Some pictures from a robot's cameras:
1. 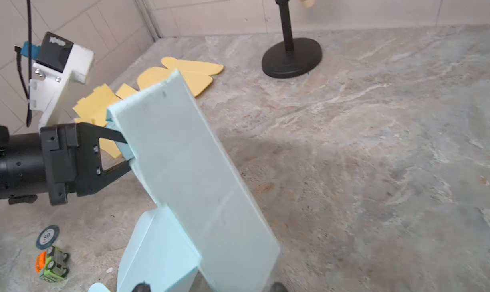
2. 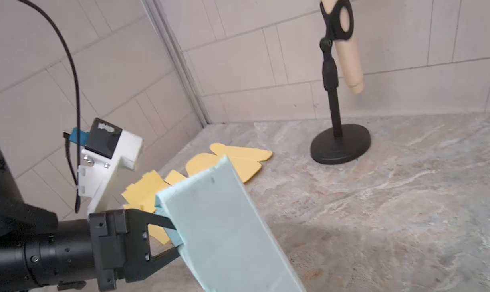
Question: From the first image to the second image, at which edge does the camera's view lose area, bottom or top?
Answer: Bottom.

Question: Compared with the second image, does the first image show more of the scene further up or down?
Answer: Down.

